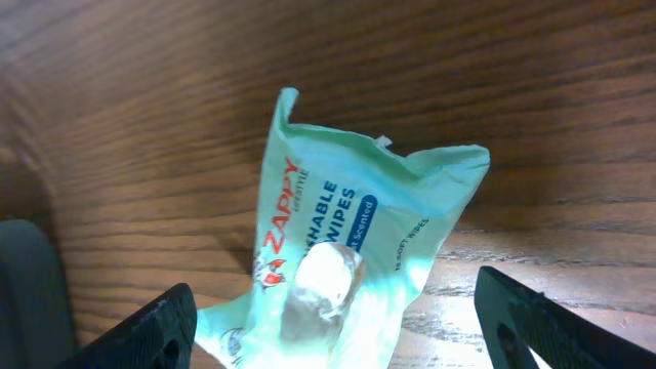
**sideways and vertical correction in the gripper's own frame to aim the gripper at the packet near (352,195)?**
Right 8 millimetres, then up 27 millimetres

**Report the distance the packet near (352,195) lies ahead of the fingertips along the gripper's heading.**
About 16 millimetres

